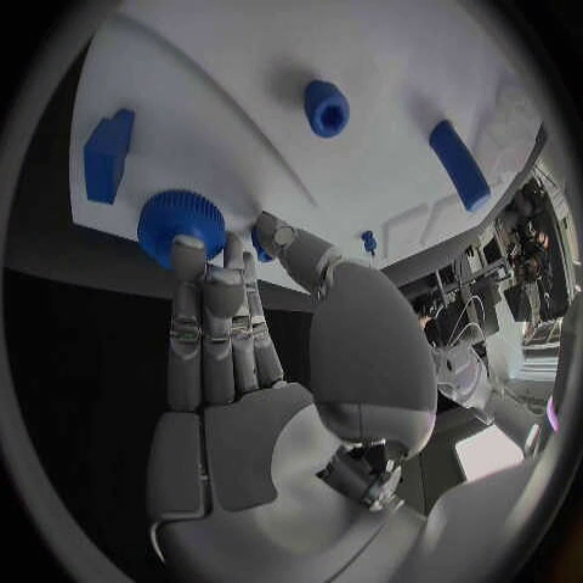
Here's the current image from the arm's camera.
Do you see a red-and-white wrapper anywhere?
No.
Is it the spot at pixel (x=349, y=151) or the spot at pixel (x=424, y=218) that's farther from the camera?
The spot at pixel (x=424, y=218).
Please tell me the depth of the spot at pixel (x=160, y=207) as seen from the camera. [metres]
Around 0.071 m.
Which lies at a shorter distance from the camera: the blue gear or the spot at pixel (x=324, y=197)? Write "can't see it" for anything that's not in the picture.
The blue gear.
